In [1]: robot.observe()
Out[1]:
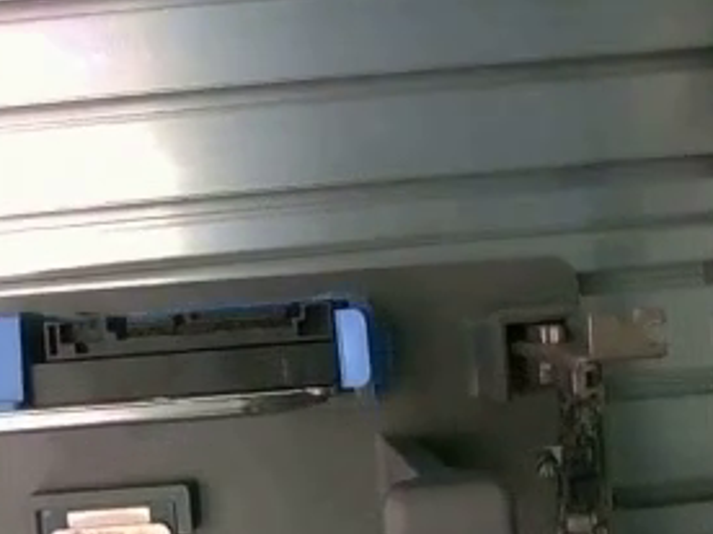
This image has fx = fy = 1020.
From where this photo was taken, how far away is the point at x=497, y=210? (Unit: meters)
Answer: 0.375m
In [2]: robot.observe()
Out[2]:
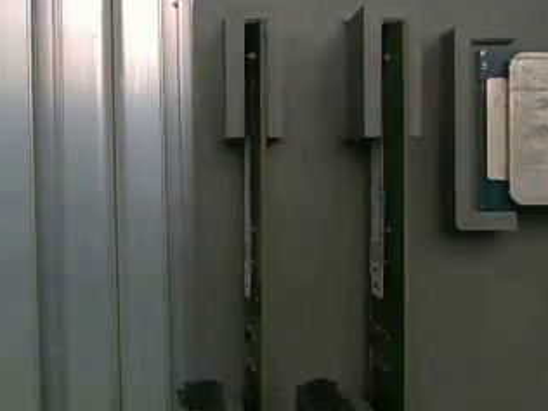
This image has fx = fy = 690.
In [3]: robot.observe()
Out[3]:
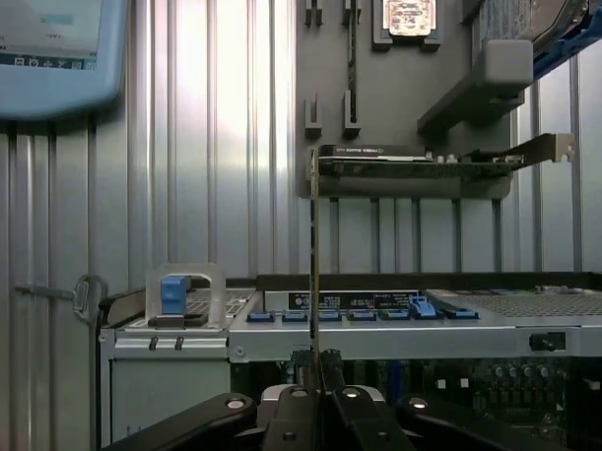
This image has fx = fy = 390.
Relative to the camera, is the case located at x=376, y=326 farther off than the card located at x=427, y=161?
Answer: No
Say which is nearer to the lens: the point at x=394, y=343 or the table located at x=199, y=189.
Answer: The point at x=394, y=343
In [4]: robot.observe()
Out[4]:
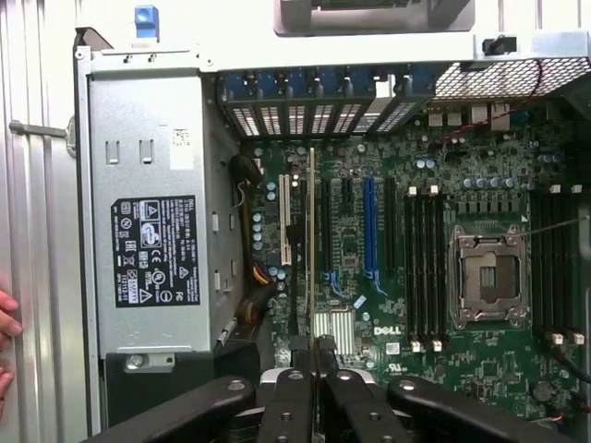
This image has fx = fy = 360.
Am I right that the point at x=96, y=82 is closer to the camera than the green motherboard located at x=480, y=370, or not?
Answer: Yes
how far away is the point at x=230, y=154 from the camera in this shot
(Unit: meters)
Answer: 0.305m
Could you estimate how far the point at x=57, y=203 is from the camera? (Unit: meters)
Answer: 0.372m
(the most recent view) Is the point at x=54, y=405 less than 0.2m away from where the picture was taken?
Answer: No
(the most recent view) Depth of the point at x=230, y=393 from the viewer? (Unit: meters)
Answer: 0.096m
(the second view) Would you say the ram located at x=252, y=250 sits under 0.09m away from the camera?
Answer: No
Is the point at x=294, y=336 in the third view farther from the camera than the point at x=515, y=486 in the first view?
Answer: No
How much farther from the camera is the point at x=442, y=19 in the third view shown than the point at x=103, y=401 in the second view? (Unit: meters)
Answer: 0.160m
